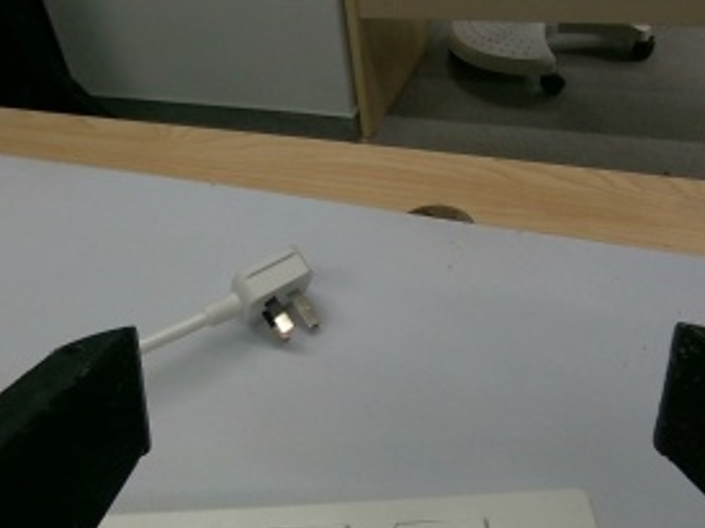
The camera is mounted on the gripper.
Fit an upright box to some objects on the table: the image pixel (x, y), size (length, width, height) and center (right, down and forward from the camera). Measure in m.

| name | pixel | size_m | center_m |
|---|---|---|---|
| white power plug | [266, 289] | [0.083, 0.025, 0.035] | [-0.057, 0.028, 0.261] |

